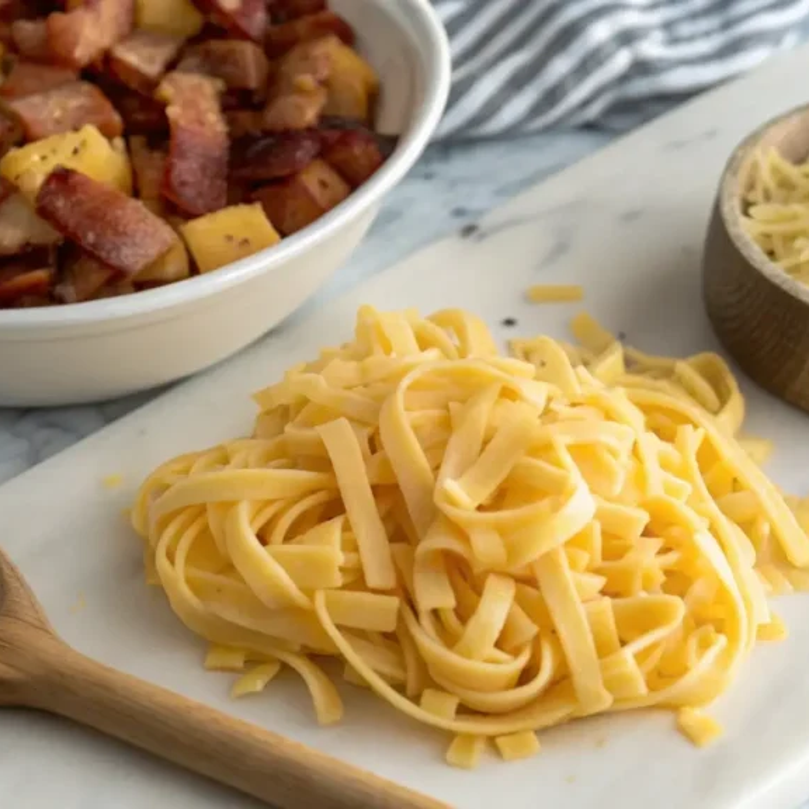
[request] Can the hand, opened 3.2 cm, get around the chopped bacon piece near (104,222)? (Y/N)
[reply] Y
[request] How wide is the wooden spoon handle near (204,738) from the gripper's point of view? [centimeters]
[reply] 1.6 cm
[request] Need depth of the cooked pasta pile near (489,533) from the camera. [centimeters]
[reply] 55.2 cm
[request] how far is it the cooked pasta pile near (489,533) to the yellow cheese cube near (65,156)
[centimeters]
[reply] 17.4 cm
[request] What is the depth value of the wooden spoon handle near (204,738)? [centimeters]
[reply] 53.6 cm
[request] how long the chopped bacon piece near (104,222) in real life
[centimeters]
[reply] 3.9 cm
